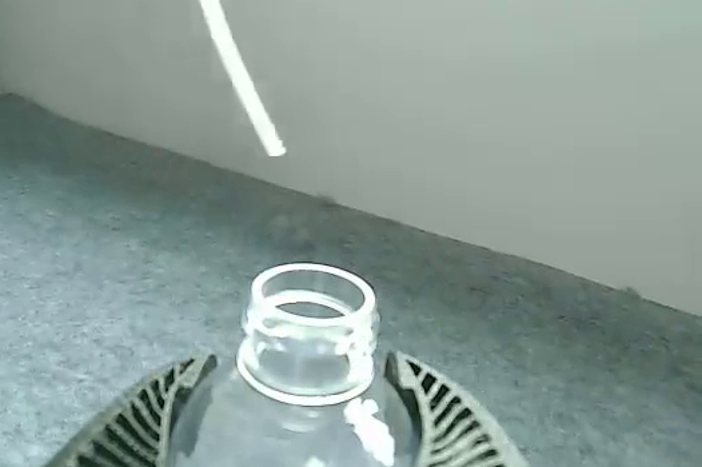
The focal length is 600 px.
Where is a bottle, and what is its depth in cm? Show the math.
Position in the image: (294, 446)
Endpoints: (178, 417), (410, 417)
Size in pixels = 410 − 178 = 232 px
Actual size ≈ 4.1 cm
Distance = focal length × actual size ÷ size in pixels = 600 × 4.1 ÷ 232 = 10.6 cm
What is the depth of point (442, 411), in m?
0.102
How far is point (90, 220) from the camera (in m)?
0.474
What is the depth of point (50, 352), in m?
0.333
